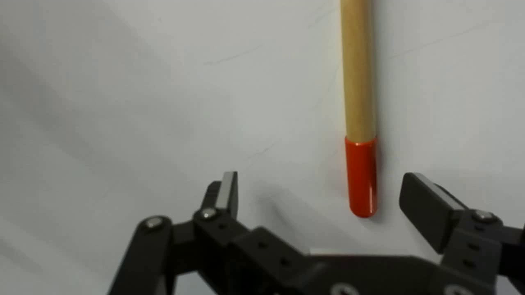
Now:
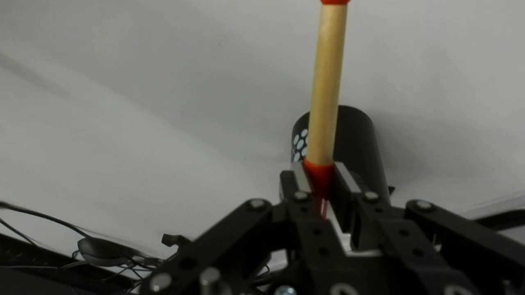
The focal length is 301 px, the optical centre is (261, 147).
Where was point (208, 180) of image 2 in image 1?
out of view
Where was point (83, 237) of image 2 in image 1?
out of view
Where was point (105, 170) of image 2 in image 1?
out of view
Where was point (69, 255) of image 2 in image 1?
out of view
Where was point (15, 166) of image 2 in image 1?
out of view
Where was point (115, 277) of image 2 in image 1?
out of view
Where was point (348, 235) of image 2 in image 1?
on the gripper
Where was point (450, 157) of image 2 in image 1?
out of view
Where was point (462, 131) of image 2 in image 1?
out of view
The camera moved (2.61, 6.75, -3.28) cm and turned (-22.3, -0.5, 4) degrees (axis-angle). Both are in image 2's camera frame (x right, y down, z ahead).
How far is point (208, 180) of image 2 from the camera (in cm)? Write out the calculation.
In image 1: out of view, so can't triangulate
Depth ≈ 40.4 cm
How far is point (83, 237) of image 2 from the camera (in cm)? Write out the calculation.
In image 1: out of view, so can't triangulate
Depth ≈ 60.9 cm
